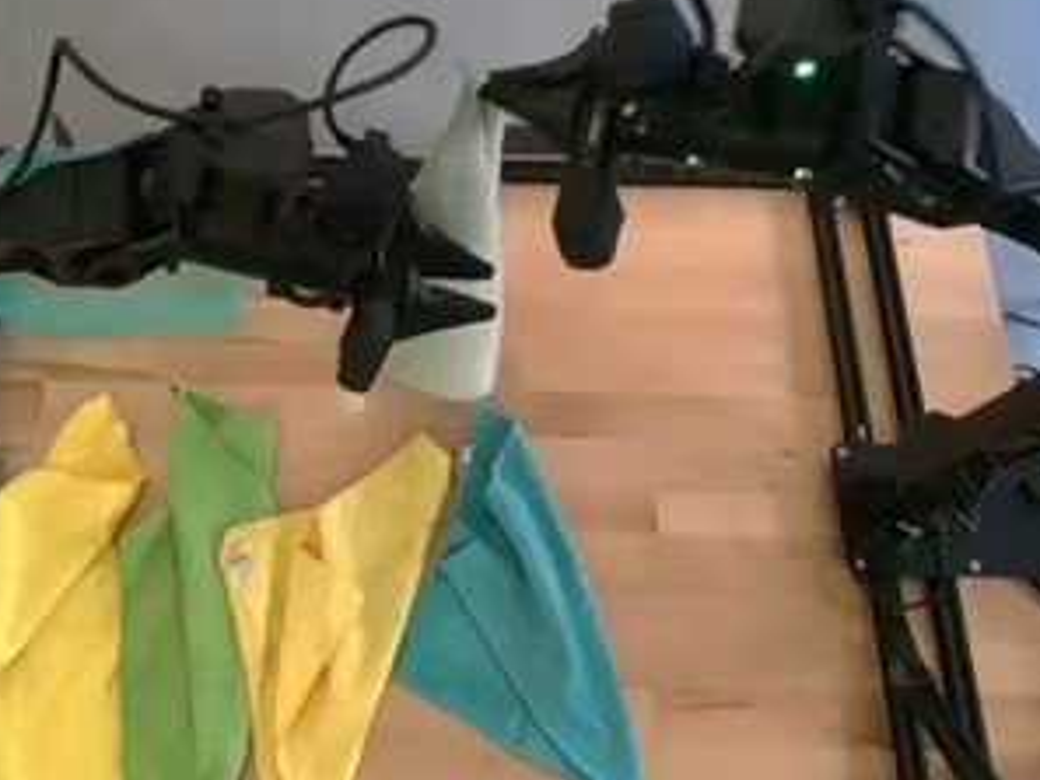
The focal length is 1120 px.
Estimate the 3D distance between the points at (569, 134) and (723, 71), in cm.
8.9
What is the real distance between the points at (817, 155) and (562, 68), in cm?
15.3
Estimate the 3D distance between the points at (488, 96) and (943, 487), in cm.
52.1
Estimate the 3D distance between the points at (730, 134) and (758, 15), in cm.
8.4
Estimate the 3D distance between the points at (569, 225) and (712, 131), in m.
0.093
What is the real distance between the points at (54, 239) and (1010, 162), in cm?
52.3
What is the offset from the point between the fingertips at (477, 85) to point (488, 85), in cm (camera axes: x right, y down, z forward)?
0.6, 0.2, -0.9
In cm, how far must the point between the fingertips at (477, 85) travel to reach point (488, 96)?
1.2
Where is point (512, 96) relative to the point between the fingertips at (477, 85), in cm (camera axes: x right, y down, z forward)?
1.9, 1.1, -1.9
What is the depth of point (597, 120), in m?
0.639
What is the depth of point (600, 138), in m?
0.626
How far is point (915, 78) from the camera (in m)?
0.586
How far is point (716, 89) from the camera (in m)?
0.606
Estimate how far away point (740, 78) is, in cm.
60.8
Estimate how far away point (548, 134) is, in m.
0.669
